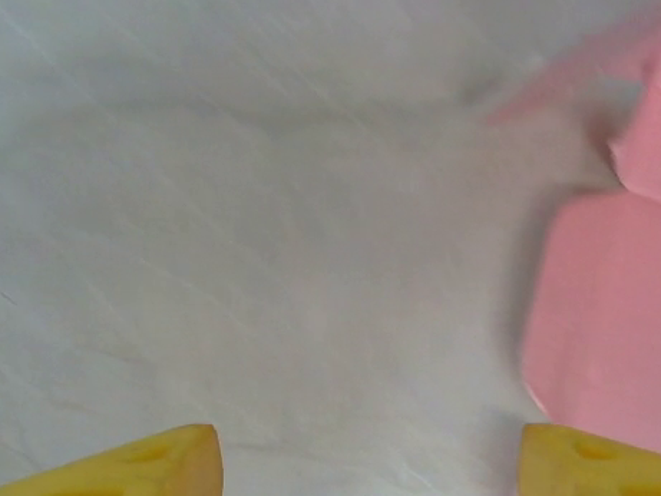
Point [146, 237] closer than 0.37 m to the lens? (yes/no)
Yes.
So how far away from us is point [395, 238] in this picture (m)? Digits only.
0.194
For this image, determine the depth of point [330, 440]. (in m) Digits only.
0.184
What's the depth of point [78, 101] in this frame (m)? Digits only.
0.178
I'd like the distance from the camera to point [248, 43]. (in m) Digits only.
0.190
